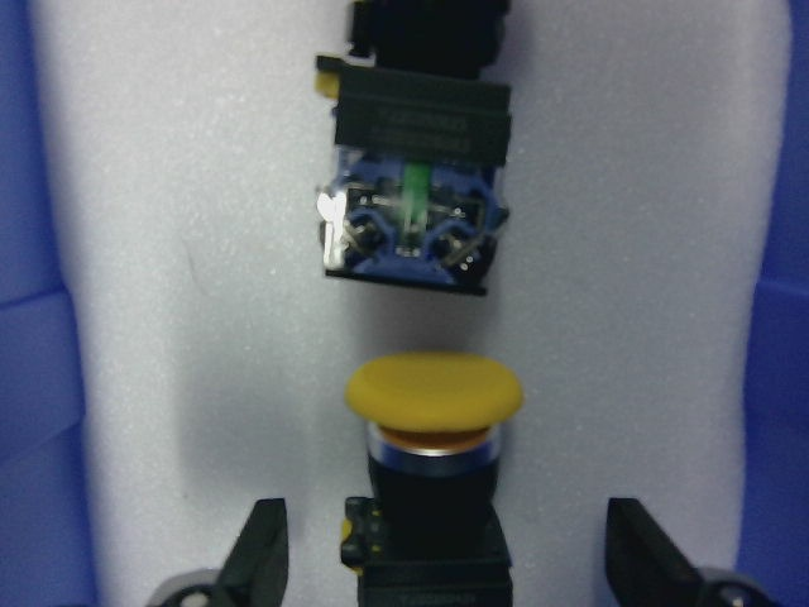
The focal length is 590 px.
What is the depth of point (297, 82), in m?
0.163
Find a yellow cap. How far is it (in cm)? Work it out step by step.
Pixel: (411, 391)
Opposite edges: (345, 392), (521, 392)
Size in pixels = 521 - 345 = 176 px
Physical size ≈ 4.7 cm
Depth = focal length × physical size / size in pixels = 590 × 4.7 / 176 = 15.8 cm
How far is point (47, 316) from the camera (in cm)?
16.0
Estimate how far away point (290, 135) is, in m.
0.166
